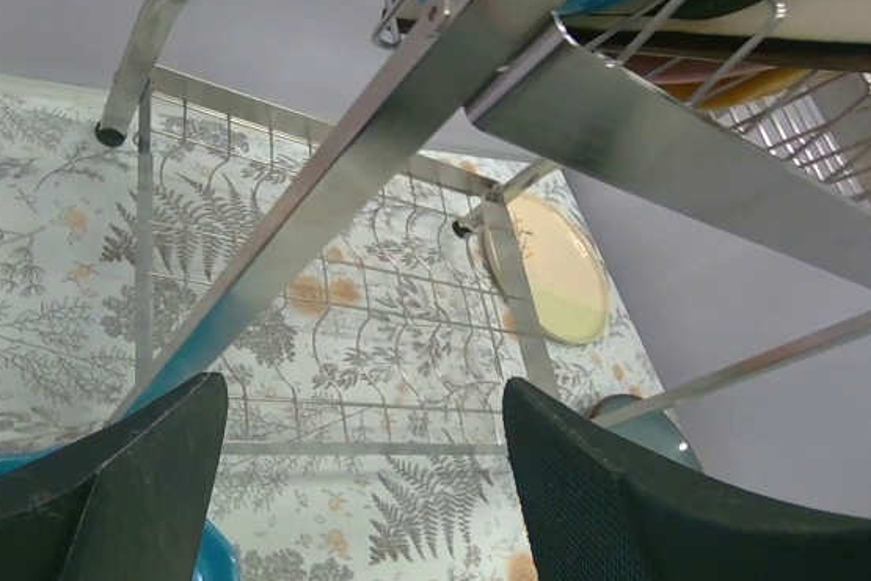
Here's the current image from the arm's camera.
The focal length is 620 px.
Compute the distance along the gripper's forward axis from the finger tips to the dish rack near (766, 173). Answer in inches. Tell me briefly.

About 2.6 inches, forward only.

Relative to the hand, does the dish rack near (766, 173) fall on the left or right? Tell me briefly.

Confirmed: right.

